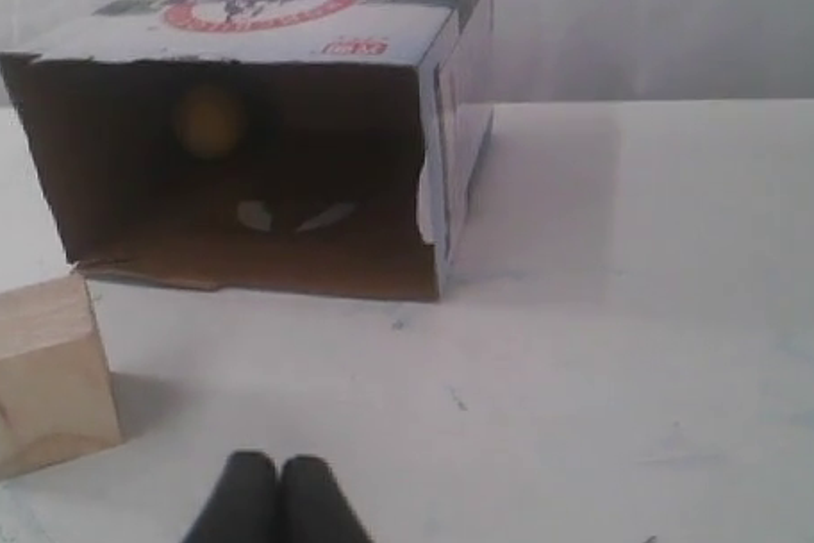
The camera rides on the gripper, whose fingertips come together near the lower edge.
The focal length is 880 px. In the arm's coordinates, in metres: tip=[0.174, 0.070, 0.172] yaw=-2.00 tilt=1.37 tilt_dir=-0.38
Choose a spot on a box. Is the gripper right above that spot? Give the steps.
Box: pixel (281, 22)
Where the gripper would land: below the picture
Error right in the picture ≈ -0.005 m
Error up in the picture ≈ 0.408 m
Picture right, in the arm's axes = (cos(yaw), sin(yaw)) = (cos(-2.00), sin(-2.00)) = (-0.416, -0.909)
Picture up, in the arm's axes = (-sin(yaw), cos(yaw)) = (0.909, -0.416)
Move = error right × picture right + error up × picture up = -0.005 × (-0.416, -0.909) + 0.408 × (0.909, -0.416) = (0.373, -0.165) m
Goal = tip + move = (0.174, 0.070) + (0.373, -0.165) = (0.547, -0.095) m
Distance to move = √(0.373² + (-0.165)²) = 0.408 m
Lined up (within 0.02 m)? 0.408 ≥ 0.02, so no
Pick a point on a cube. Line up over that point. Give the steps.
Cube: pixel (34, 372)
Where the gripper would land: below the picture
Error right in the picture ≈ -0.128 m
Error up in the picture ≈ 0.219 m
Picture right, in the arm's axes = (cos(yaw), sin(yaw)) = (cos(-2.00), sin(-2.00)) = (-0.416, -0.909)
Picture up, in the arm's axes = (-sin(yaw), cos(yaw)) = (0.909, -0.416)
Move = error right × picture right + error up × picture up = -0.128 × (-0.416, -0.909) + 0.219 × (0.909, -0.416) = (0.252, 0.025) m
Goal = tip + move = (0.174, 0.070) + (0.252, 0.025) = (0.426, 0.095) m
Distance to move = √(0.252² + 0.025²) = 0.253 m
Lined up before the move (within 0.02 m)? 0.253 ≥ 0.02, so no
